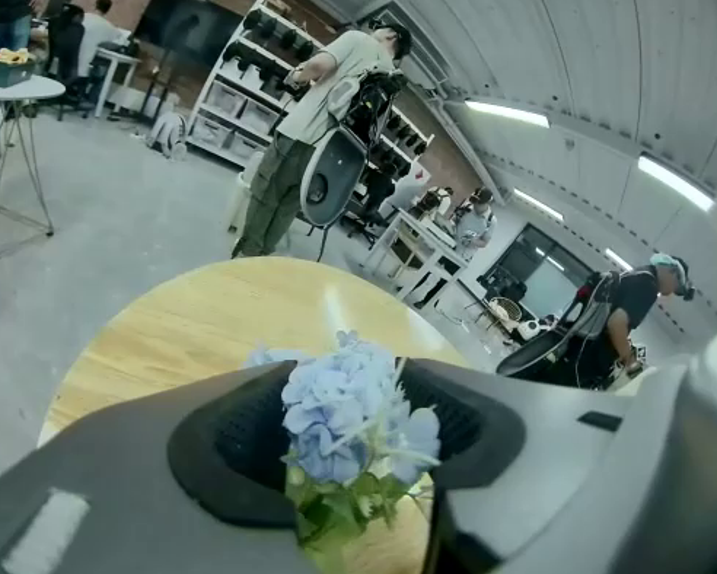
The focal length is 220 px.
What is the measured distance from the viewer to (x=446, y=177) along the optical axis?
404.2 cm

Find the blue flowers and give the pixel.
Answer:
(347,415)

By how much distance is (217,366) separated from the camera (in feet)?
0.51

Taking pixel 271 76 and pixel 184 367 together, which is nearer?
pixel 184 367

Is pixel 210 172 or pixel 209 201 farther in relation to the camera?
pixel 210 172

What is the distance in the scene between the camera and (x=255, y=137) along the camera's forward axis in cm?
204.8

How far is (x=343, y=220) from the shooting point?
328.6 cm

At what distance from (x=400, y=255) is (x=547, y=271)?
4476 millimetres

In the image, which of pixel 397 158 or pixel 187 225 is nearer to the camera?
pixel 187 225

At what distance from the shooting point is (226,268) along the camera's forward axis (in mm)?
234

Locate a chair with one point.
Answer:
[541, 347]

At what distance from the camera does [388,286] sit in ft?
8.10

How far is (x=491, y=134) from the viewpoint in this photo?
305.8 cm

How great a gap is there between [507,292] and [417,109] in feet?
13.60

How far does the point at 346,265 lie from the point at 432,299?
1061 mm

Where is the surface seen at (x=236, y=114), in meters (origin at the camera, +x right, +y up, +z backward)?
(-1.346, 1.887, -1.770)

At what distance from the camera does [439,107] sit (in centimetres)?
282.6

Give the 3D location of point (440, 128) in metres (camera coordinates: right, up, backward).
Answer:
(1.579, 2.845, -3.314)

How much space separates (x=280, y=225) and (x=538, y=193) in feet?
15.19
